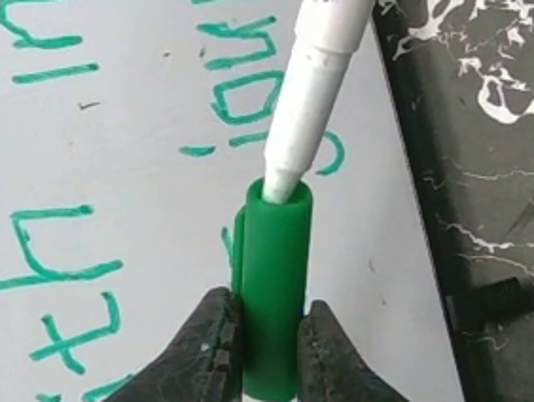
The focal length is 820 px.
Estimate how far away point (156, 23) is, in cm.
29.2
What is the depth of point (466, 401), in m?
0.315
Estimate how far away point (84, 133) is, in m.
0.272
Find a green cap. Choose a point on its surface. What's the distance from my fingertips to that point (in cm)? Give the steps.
Where the fingertips would meet: pixel (269, 312), depth ≈ 14.9 cm
Green cap: pixel (271, 292), depth ≈ 13.5 cm
Ahead = object depth - fingertip depth = 13.5 - 14.9 = -1.4 cm
Right of the fingertips ≈ 0.1 cm
Down from the fingertips ≈ -0.5 cm
Straight-line distance = √(ahead² + right² + down²) = √((-1.4)² + 0.1² + (-0.5)²) = 1.5 cm
